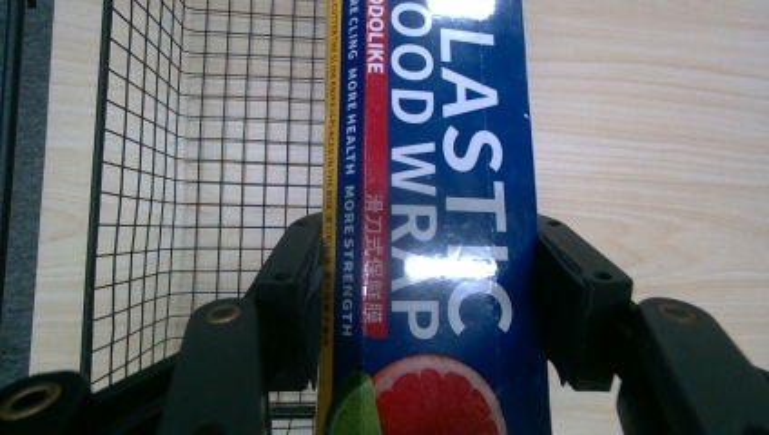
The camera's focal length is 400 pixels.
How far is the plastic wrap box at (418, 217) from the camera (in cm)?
8.4
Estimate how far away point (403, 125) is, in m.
0.082
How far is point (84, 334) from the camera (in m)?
0.153
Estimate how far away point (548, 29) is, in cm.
25.9
